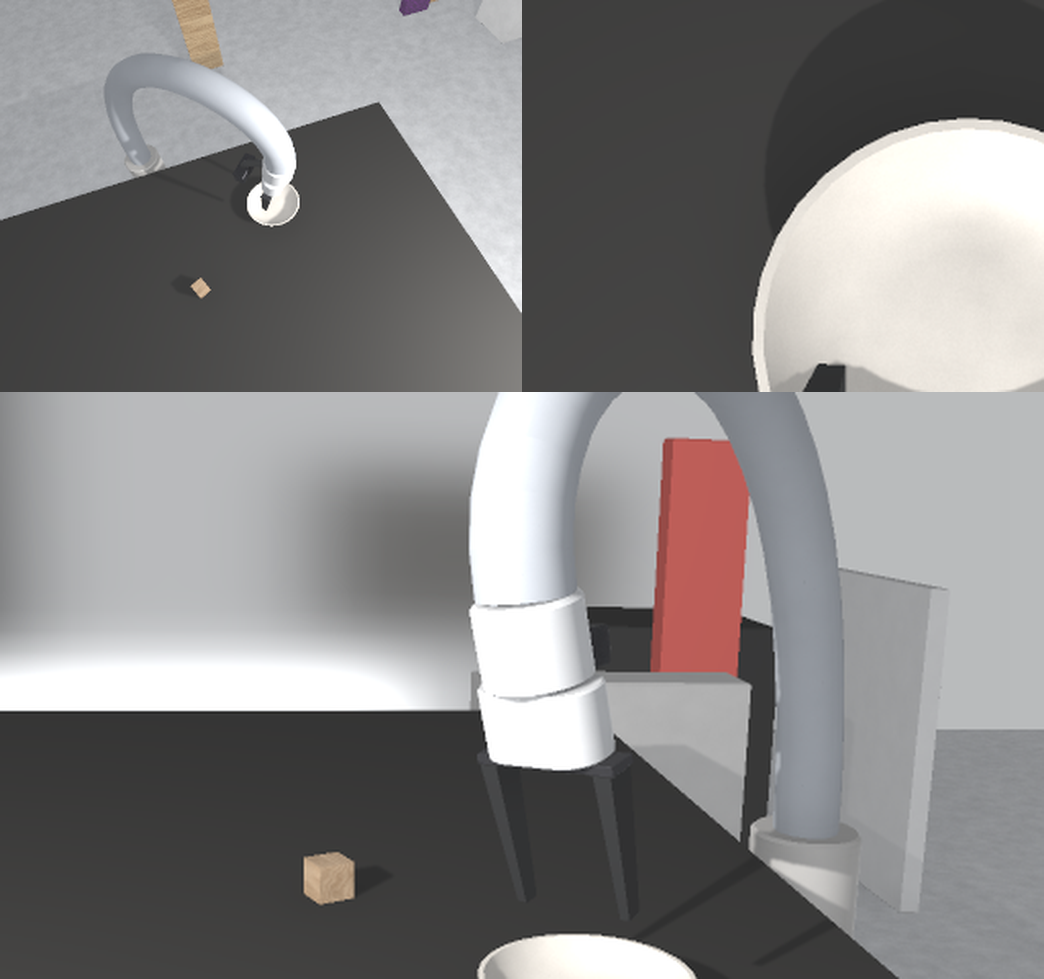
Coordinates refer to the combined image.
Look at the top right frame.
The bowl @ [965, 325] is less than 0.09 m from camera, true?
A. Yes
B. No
B
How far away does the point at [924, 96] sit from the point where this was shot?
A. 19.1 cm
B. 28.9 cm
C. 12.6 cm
A
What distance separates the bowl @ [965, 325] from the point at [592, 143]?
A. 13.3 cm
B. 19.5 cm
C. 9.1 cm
A
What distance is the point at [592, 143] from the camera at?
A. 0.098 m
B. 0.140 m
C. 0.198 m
C
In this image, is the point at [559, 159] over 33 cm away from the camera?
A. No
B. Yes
A
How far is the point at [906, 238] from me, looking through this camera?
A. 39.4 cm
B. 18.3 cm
B
